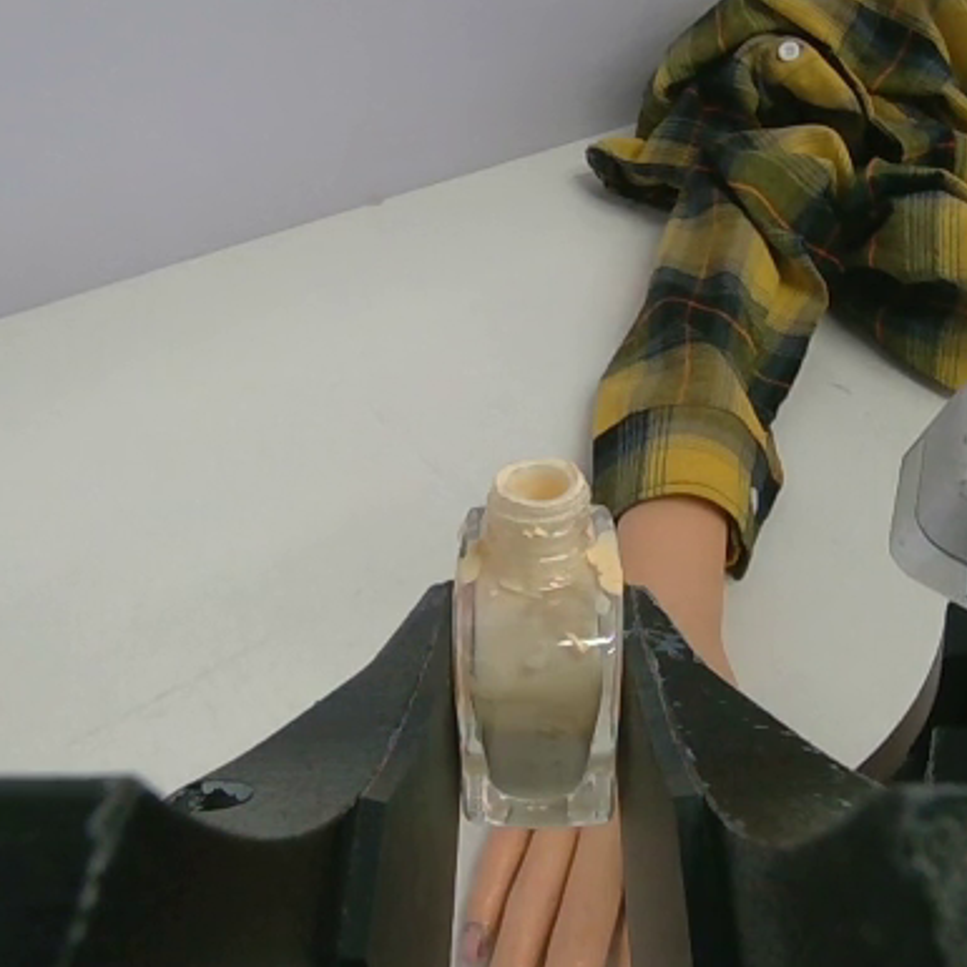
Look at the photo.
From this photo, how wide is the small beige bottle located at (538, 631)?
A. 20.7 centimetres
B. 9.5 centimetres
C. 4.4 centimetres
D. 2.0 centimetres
D
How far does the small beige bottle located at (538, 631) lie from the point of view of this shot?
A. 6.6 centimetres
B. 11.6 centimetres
B
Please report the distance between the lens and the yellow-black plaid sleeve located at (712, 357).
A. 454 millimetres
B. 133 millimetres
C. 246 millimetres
A
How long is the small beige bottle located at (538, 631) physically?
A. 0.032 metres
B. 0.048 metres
B
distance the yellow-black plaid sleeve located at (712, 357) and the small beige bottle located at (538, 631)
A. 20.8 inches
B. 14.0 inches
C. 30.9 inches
B
